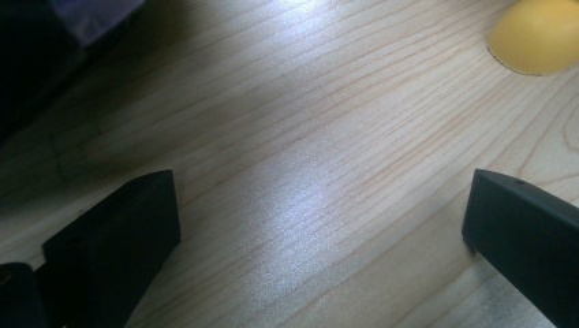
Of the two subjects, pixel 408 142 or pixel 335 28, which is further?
pixel 335 28

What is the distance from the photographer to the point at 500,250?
0.074 m

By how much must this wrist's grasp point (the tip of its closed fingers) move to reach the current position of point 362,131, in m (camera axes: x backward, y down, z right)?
(-0.002, -0.020, 0.019)

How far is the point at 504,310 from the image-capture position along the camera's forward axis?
0.292 ft

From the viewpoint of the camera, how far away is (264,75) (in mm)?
128

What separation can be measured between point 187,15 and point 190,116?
60 millimetres

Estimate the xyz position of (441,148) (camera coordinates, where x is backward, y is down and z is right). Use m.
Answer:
(-0.113, -0.006, 0.058)

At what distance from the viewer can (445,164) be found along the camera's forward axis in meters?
0.110

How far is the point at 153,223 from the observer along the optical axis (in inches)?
2.93

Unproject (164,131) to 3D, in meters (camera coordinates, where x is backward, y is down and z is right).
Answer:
(-0.115, -0.013, -0.049)

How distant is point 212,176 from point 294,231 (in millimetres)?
35

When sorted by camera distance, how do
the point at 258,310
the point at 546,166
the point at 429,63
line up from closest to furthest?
the point at 258,310
the point at 546,166
the point at 429,63

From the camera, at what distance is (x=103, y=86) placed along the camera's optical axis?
125 mm

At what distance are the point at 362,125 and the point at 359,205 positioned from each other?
3.3 cm

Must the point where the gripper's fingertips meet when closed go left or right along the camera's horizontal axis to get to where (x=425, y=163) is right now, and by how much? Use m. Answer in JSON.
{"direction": "right", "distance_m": 0.041}

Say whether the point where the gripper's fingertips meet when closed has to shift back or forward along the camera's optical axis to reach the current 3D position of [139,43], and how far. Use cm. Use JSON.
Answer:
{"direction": "forward", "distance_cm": 2.3}

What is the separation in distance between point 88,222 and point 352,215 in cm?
7.6

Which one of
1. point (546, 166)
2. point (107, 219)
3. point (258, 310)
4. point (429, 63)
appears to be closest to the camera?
point (107, 219)

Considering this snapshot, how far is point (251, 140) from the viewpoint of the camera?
0.375 ft

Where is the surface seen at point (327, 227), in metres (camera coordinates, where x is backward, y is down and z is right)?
(-0.100, 0.021, 0.012)

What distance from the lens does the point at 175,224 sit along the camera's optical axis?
0.095 metres

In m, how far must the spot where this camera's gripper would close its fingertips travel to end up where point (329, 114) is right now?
0.029

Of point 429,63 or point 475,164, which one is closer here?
point 475,164

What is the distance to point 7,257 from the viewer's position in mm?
94

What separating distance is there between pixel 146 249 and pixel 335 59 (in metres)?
0.106

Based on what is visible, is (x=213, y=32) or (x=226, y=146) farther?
(x=213, y=32)

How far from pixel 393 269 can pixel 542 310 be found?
0.037 m
